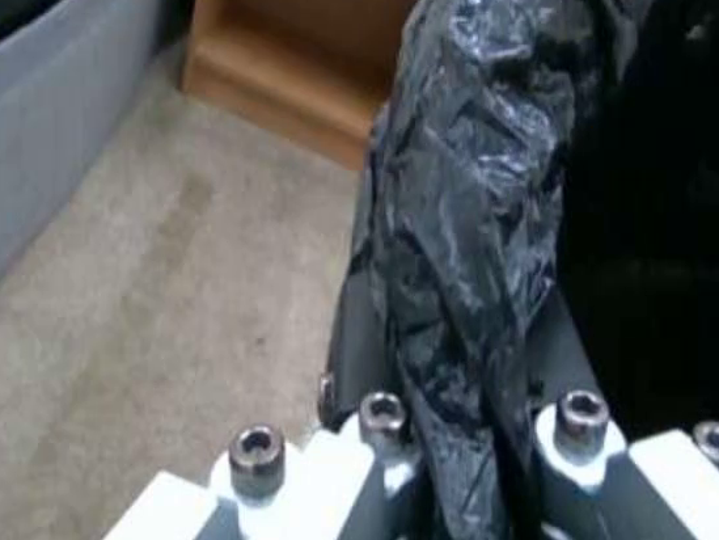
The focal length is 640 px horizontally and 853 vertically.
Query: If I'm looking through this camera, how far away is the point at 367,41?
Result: 136.3 centimetres
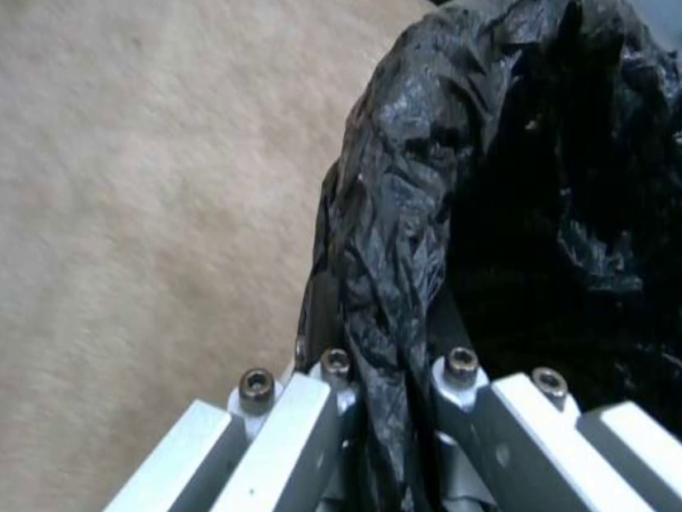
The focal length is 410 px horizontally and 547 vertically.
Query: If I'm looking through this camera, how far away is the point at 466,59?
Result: 13.8 centimetres
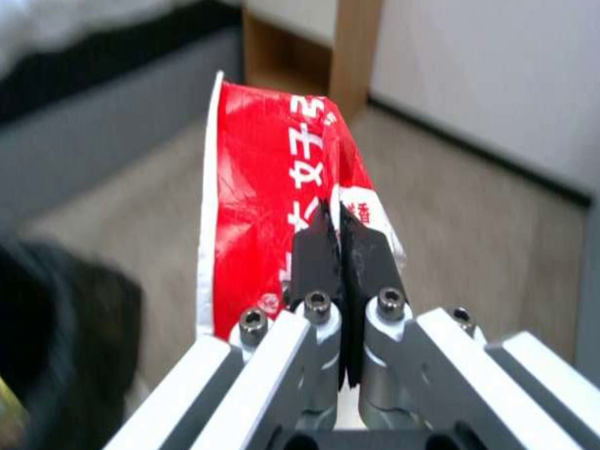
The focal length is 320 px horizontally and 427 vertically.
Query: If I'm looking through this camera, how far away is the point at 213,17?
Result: 109.5 centimetres
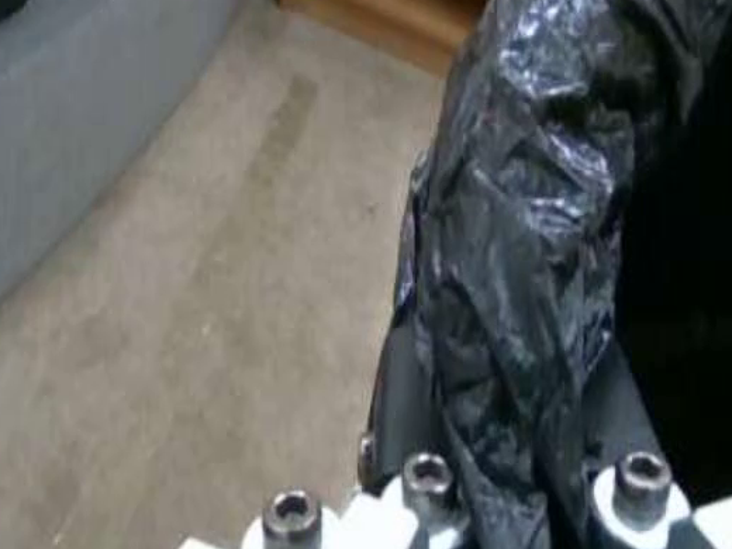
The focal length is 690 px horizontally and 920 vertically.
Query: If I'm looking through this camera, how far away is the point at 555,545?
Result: 9.3 centimetres
